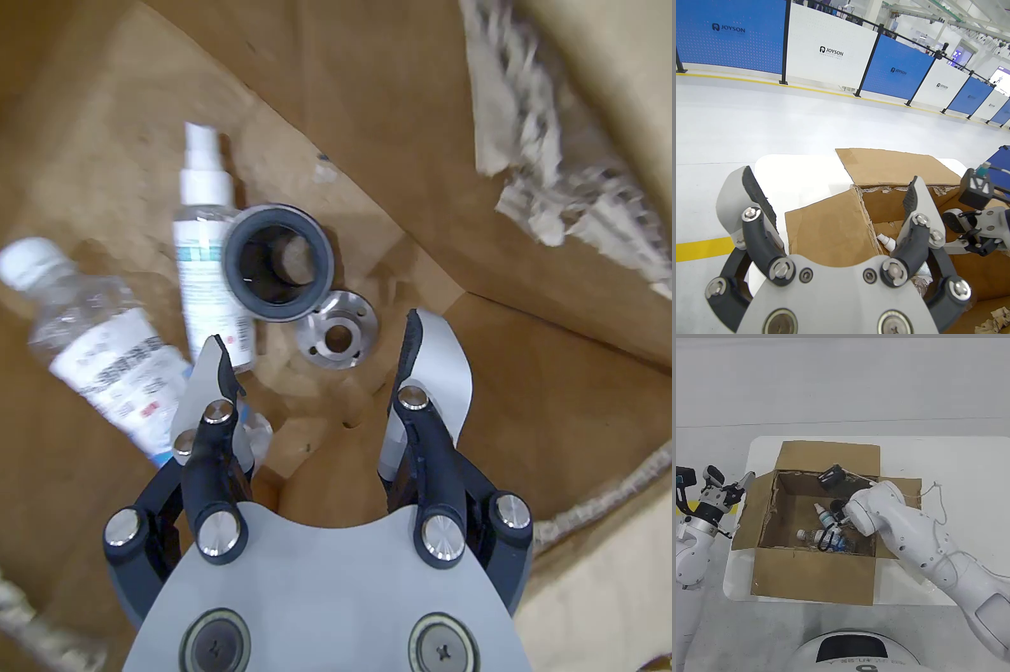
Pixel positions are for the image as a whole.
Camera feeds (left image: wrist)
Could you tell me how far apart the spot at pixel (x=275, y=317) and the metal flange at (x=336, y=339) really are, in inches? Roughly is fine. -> about 2 inches
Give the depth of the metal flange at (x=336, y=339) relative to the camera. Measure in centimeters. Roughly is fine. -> about 21 centimeters
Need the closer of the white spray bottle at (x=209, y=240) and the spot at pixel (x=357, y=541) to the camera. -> the spot at pixel (x=357, y=541)
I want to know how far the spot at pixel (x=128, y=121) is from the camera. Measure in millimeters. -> about 168 millimeters
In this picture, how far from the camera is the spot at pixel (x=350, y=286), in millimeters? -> about 207 millimeters
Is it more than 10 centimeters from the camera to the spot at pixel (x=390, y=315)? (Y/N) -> Y
